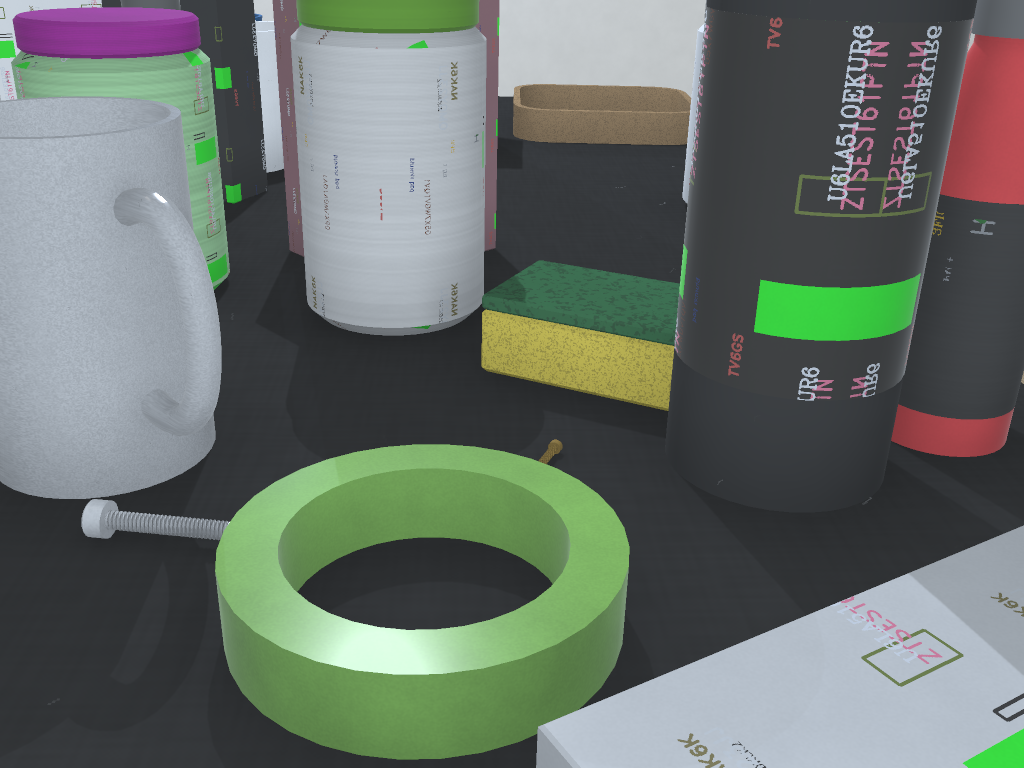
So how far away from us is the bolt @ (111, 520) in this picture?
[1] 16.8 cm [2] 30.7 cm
[2] 30.7 cm
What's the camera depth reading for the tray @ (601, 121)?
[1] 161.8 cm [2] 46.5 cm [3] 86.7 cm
[3] 86.7 cm
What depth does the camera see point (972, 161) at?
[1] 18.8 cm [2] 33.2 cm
[2] 33.2 cm
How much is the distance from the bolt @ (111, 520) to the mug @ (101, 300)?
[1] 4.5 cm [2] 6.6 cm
[2] 6.6 cm
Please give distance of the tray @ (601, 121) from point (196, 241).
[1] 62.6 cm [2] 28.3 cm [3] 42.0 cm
[1] 62.6 cm
